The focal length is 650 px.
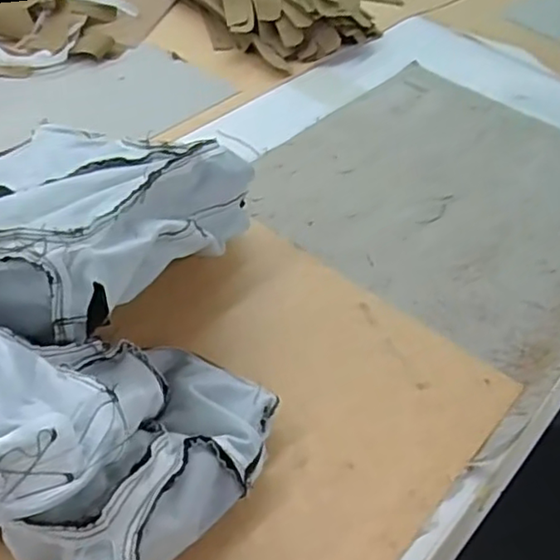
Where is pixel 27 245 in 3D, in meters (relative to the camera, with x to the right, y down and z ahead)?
(-0.137, -0.018, 0.350)

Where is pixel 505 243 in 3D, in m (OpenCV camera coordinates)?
(0.216, -0.035, 0.623)

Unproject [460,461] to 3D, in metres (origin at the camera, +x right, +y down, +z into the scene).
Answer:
(0.125, 0.126, 0.446)

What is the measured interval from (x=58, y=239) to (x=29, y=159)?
0.751ft

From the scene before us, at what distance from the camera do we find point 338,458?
444 millimetres

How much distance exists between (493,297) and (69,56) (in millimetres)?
568

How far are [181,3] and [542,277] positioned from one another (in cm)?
63.5

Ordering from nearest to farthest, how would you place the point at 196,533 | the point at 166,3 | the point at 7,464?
1. the point at 7,464
2. the point at 196,533
3. the point at 166,3

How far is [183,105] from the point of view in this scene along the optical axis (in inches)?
30.07

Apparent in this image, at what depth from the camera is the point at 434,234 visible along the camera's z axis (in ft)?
2.075

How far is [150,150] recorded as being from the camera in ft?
1.833

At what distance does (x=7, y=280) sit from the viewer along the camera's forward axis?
15.66 inches

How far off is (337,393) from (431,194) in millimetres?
281

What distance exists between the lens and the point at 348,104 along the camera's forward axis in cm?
77.5

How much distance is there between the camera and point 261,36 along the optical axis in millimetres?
847

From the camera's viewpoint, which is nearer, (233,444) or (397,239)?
(233,444)

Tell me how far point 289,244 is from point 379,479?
0.240m

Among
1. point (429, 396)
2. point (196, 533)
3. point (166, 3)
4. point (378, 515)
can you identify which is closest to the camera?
point (196, 533)

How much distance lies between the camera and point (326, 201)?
2.155 feet

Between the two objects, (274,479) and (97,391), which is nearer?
(97,391)

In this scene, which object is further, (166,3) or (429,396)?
(166,3)

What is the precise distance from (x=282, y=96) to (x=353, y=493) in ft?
1.649

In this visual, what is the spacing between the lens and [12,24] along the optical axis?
80.5 cm
